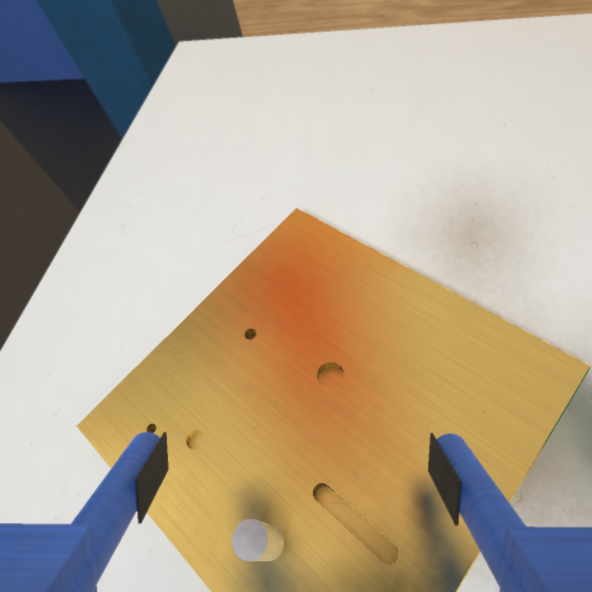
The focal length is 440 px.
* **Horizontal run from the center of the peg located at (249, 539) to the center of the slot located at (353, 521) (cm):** 3.5
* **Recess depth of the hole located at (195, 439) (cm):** 0.4
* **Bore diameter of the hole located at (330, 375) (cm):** 1.3
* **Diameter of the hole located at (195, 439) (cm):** 0.9
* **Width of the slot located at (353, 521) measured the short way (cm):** 0.8
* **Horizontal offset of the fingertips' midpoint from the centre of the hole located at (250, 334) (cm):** 7.8
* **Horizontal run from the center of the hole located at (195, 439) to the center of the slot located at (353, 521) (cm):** 7.9
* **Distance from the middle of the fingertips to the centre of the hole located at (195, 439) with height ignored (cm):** 6.0
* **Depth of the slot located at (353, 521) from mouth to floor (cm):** 1.0
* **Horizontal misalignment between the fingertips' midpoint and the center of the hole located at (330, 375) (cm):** 4.6
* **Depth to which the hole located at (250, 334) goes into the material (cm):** 0.9
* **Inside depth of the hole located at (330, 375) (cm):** 0.6
